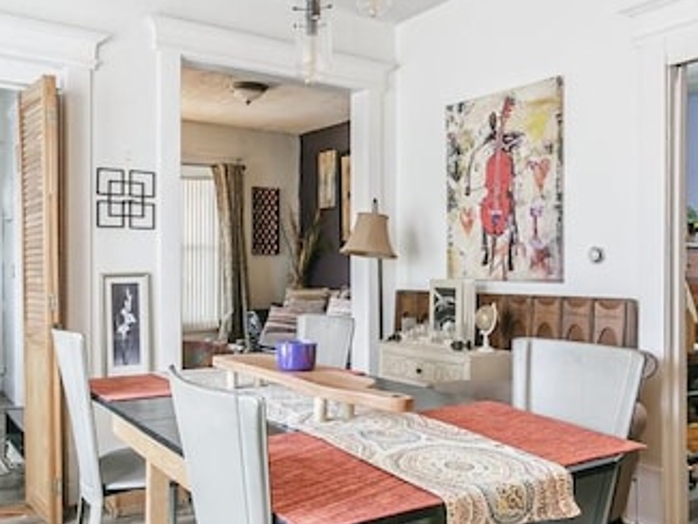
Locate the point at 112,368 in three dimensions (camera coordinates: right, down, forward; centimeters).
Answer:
(-125, 56, 341)

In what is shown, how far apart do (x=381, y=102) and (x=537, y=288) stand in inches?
66.3

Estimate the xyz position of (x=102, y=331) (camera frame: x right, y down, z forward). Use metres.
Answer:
(-1.30, 0.37, 3.39)

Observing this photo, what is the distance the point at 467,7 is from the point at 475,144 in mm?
837

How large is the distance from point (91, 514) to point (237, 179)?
5231 millimetres

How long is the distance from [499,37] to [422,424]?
2728 millimetres

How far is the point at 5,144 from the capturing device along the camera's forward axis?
5.87 m

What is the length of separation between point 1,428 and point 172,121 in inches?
109

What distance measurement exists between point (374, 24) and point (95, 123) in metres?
2.05

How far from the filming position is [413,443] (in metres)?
1.69

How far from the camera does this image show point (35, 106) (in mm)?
3134

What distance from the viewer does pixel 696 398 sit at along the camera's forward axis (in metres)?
3.63

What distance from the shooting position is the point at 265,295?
731 centimetres

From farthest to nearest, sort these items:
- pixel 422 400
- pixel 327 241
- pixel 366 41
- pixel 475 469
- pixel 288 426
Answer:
pixel 327 241
pixel 366 41
pixel 422 400
pixel 288 426
pixel 475 469

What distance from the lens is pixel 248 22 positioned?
3.92 meters

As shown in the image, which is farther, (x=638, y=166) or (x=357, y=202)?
(x=357, y=202)

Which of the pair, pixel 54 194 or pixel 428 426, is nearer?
pixel 428 426

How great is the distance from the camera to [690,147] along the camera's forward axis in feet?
21.4

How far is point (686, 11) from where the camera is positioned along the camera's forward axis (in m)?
3.07

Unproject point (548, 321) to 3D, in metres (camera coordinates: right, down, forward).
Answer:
(1.04, 0.31, 3.58)

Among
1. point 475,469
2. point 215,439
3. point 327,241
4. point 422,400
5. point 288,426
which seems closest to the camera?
point 215,439

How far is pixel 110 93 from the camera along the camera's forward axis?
345 centimetres

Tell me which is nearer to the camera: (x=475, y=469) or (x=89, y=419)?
(x=475, y=469)
